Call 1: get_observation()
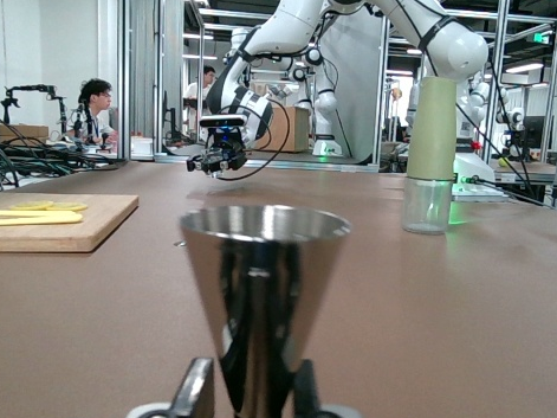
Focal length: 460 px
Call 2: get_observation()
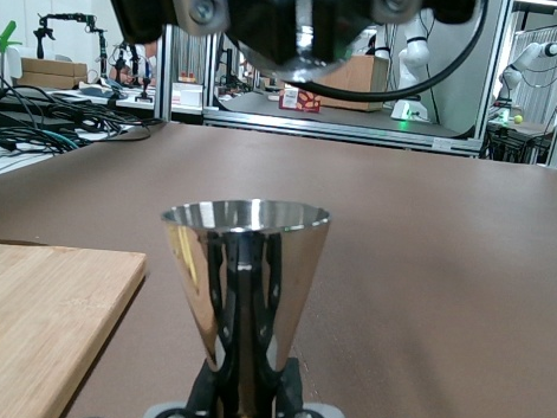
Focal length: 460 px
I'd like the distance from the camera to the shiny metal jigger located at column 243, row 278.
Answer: Roughly 11.1cm
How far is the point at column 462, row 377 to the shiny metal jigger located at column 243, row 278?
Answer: Roughly 24.9cm
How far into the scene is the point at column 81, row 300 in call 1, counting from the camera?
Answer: Roughly 36.6cm
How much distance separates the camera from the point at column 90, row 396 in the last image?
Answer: Roughly 24.8cm
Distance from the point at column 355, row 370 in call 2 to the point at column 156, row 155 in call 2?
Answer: Roughly 70.3cm
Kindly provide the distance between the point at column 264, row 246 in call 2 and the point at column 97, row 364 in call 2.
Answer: Roughly 21.4cm
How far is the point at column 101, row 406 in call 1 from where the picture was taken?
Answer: Roughly 22.8cm
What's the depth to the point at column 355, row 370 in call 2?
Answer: Roughly 29.7cm
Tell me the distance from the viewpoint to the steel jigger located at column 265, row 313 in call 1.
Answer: Roughly 11.2cm
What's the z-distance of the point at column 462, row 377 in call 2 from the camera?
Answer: Roughly 30.1cm
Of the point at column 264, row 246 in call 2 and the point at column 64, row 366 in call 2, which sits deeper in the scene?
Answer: The point at column 64, row 366 in call 2
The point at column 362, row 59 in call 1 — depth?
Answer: Roughly 292.5cm
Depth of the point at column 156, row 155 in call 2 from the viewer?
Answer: Roughly 90.2cm
